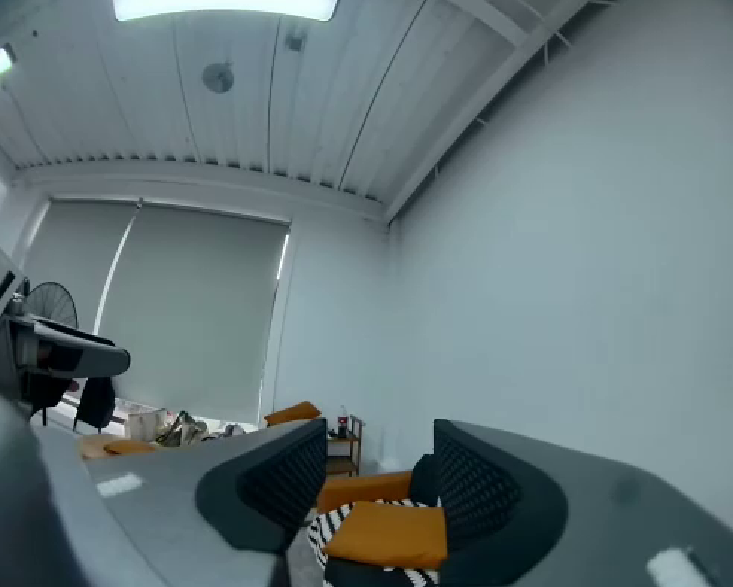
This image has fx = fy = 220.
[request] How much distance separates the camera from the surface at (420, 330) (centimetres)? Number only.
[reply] 159.8
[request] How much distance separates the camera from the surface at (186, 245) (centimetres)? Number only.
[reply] 182.8
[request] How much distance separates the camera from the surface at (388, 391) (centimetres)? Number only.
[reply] 184.7
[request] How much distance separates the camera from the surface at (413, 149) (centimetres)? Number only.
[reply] 170.9
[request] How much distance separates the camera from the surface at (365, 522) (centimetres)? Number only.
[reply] 73.6
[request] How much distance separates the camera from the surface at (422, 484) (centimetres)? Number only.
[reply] 101.7
